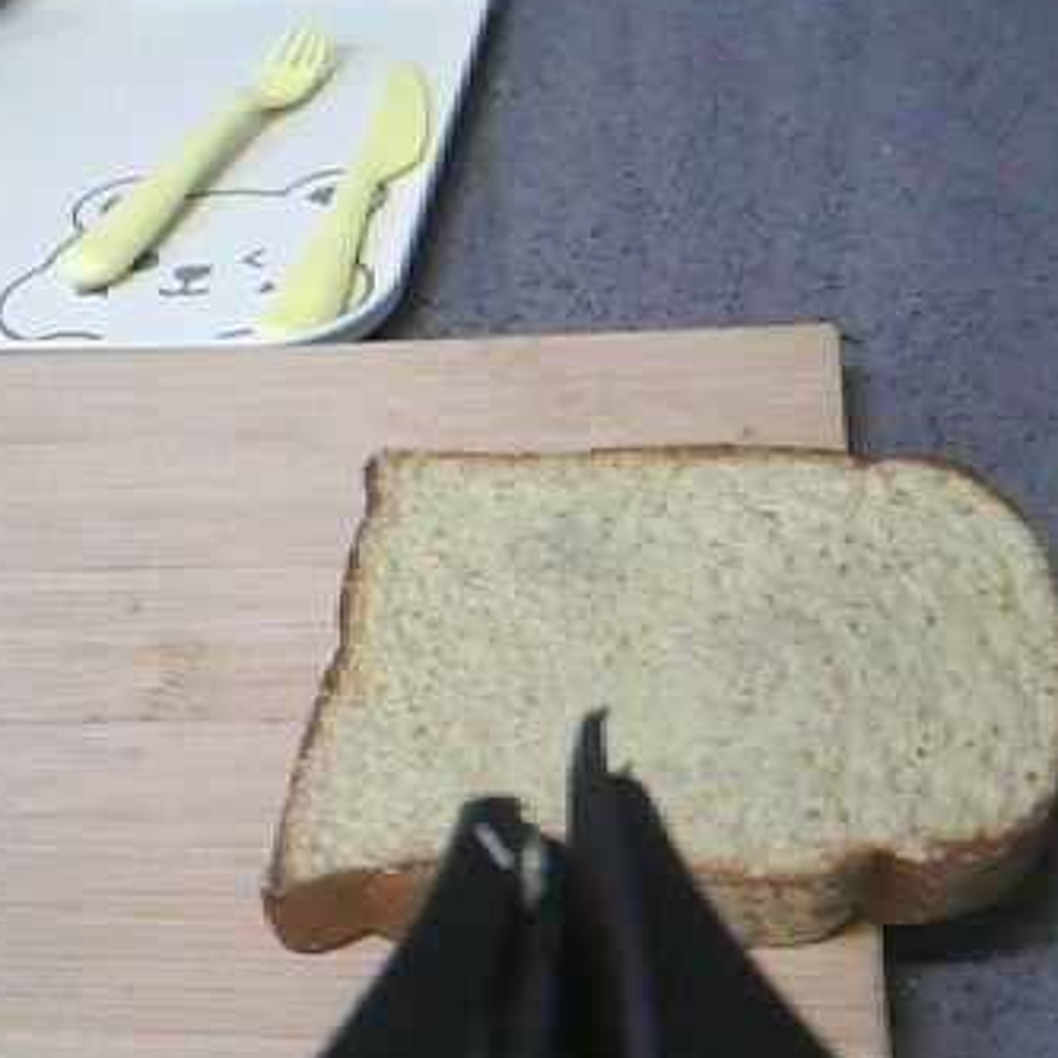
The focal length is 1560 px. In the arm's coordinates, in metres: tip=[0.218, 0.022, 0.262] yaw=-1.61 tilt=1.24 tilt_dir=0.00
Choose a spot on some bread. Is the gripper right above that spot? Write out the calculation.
Bread: at (700, 662)
Spot straight below the gripper: below the picture
Error right in the picture ~ 0.014 m
Error up in the picture ~ 0.138 m
Picture right, in the arm's axes = (cos(yaw), sin(yaw)) = (cos(-1.61), sin(-1.61)) = (-0.039, -0.999)
Picture up, in the arm's axes = (-sin(yaw), cos(yaw)) = (0.999, -0.039)
Move = error right * picture right + error up * picture up = 0.014 * (-0.039, -0.999) + 0.138 * (0.999, -0.039) = (0.137, -0.019) m
New position = tip + move = (0.218, 0.022) + (0.137, -0.019) = (0.355, 0.003) m
Length of the move = sqrt(0.137**2 + (-0.019)**2) = 0.138 m
Lined up (within 0.02 m)? 0.138 >= 0.02, so no
